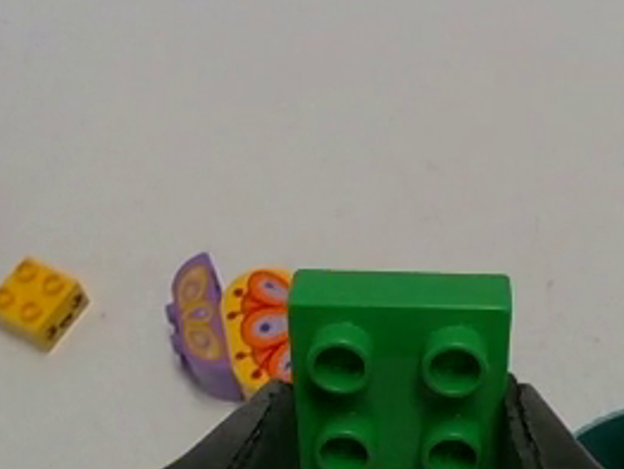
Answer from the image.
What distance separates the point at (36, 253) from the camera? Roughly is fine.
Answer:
49 cm.
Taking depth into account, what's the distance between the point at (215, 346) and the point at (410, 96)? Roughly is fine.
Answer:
20 cm.
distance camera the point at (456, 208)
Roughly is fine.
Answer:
48 cm.
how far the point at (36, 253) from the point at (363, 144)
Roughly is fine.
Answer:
18 cm.
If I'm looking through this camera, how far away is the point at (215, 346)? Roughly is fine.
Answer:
41 cm.
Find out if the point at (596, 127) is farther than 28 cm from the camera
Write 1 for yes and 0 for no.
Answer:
1
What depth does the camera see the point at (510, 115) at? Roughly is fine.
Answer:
51 cm.
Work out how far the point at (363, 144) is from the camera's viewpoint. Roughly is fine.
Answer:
51 cm.
